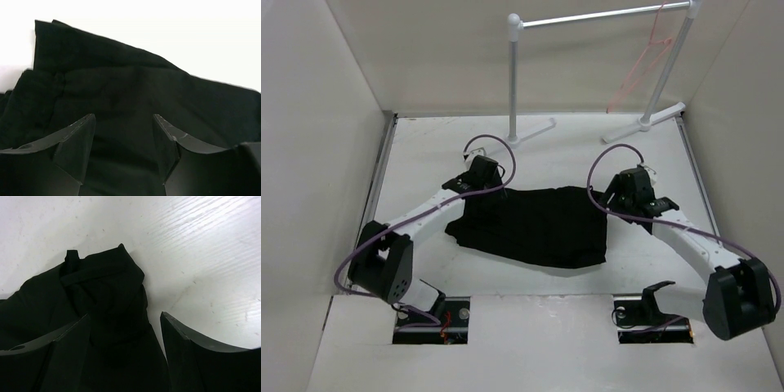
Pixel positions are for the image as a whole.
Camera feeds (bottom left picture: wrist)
Operator: From where this photo was taken, how far away is the trousers at [102, 285]?
1: 208 mm
2: 398 mm
3: 57 mm
4: 108 mm
Robot: 1
Operator: How far left/right must the TCP travel to sit in line with the trousers at [102, 285]?
1: 32 mm right
2: 32 mm left
Robot: 2
